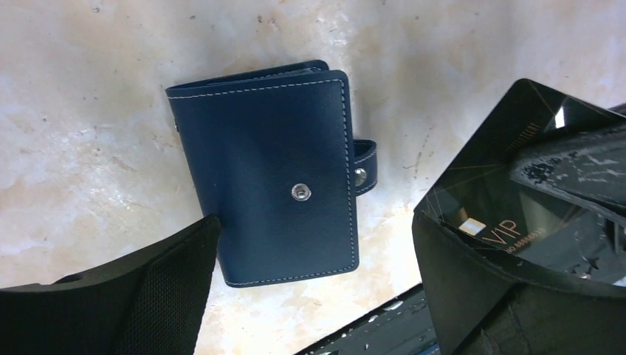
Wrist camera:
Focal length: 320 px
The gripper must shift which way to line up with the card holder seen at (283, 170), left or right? Left
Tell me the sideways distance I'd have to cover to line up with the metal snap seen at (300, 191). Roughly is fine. 8mm to the left
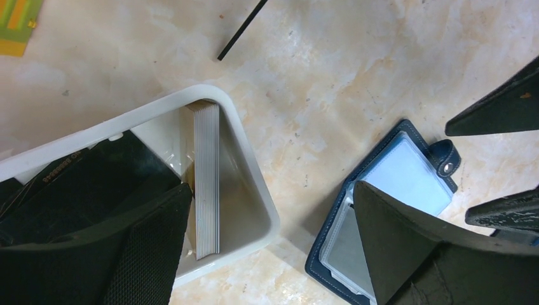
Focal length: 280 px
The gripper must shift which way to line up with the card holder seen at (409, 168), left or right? Right
